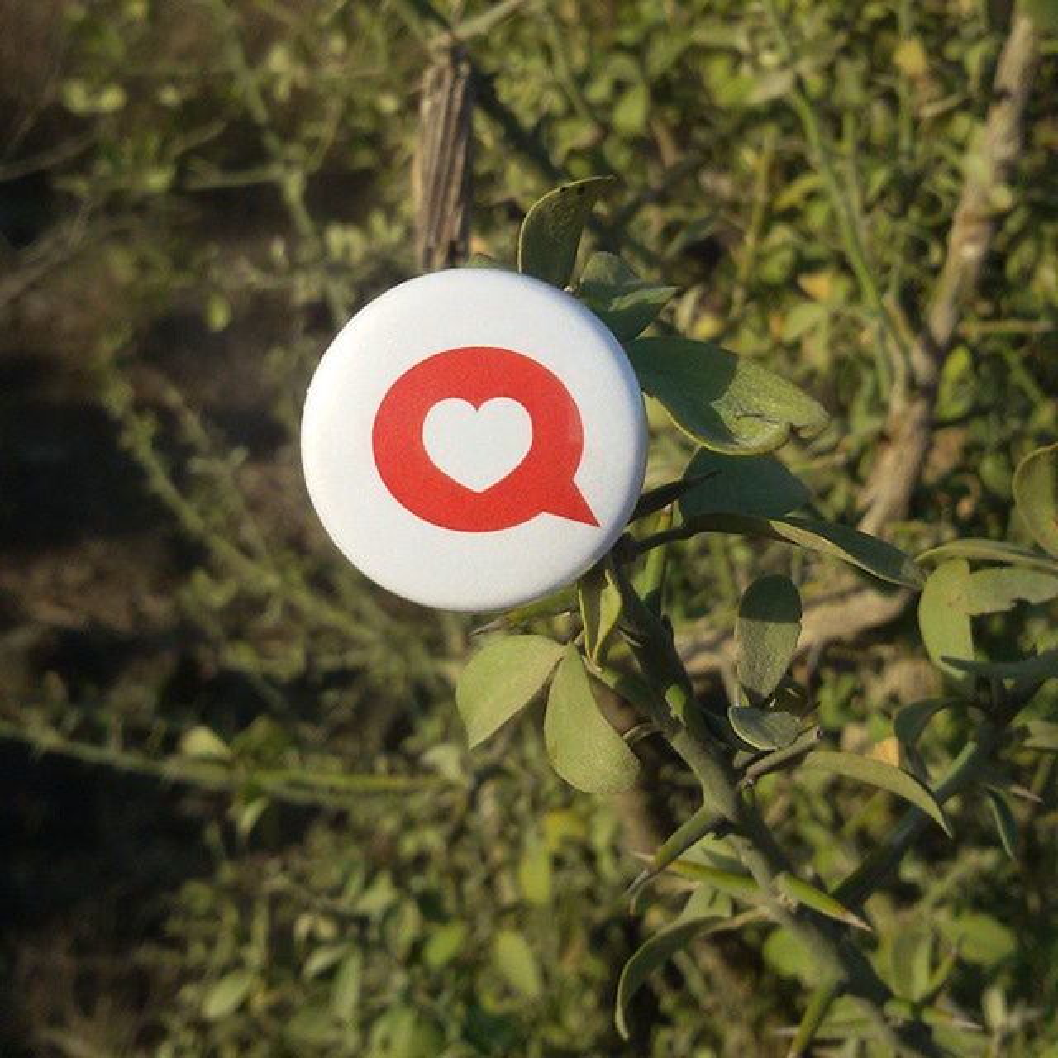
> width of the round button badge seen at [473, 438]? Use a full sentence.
For the round button badge seen at [473, 438], the width is 1.6 in.
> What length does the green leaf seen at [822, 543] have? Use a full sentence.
The real-world length of the green leaf seen at [822, 543] comes to approximately 1.1 in.
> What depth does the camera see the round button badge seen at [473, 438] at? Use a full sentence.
In this image, the depth of the round button badge seen at [473, 438] is roughly 10.3 in.
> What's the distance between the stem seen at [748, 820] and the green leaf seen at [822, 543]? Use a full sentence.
The actual distance between the stem seen at [748, 820] and the green leaf seen at [822, 543] is close to 2.1 in.
